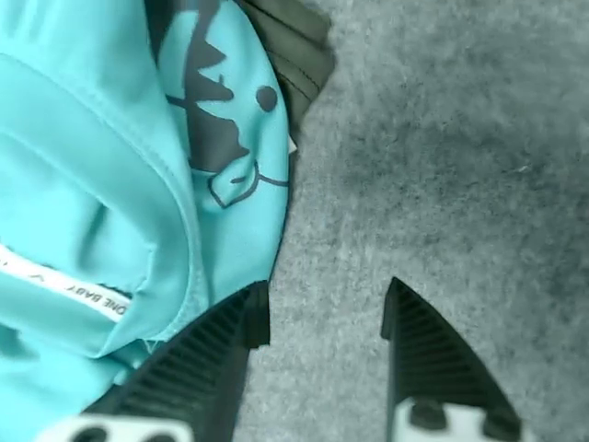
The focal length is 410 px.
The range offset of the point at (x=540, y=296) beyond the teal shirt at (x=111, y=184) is 6 cm.
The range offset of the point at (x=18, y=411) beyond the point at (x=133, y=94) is 3 cm.
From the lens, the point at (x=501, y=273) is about 19 cm away.
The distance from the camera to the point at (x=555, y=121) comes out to 18 cm.
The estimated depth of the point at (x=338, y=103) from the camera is 18 cm.
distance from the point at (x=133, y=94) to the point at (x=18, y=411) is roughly 13 cm
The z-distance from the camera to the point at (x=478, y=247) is 19 cm.
